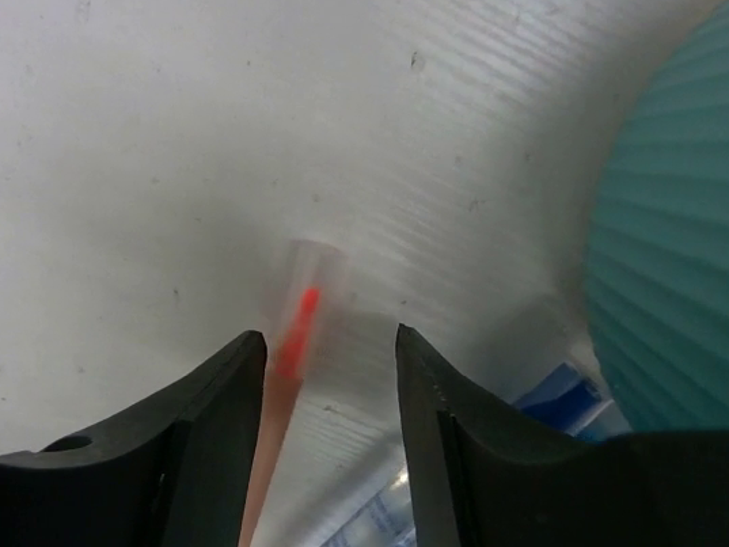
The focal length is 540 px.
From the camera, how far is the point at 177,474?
0.070m

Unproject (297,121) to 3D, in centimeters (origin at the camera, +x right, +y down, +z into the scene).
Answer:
(-1.8, -4.1, 14.4)

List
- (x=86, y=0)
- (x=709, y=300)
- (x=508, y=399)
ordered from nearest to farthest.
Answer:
(x=709, y=300) → (x=86, y=0) → (x=508, y=399)

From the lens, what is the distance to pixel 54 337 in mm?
161

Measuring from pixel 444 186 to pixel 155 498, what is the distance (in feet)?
0.357

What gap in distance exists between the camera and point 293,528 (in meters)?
0.176

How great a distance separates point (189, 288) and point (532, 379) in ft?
0.345

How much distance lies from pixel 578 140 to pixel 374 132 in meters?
0.055

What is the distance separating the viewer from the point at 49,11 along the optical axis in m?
0.138

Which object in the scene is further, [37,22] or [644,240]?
[37,22]

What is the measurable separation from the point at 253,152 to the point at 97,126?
1.74 inches

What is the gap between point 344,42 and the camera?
5.49 inches

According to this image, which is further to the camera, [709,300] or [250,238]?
[250,238]

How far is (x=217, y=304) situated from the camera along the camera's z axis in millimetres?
157

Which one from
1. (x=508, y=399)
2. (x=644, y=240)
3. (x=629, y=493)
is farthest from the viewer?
(x=508, y=399)

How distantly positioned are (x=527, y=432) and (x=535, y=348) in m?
0.085

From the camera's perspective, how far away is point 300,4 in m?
0.137

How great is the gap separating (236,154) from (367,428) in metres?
0.090

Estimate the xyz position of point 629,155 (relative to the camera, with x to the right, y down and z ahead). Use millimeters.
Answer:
(55, -24, 112)

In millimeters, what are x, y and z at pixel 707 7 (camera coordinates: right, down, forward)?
(87, -67, 136)

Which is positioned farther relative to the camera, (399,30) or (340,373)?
(340,373)

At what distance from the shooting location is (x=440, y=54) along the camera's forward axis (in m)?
0.140

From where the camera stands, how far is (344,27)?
0.139 metres
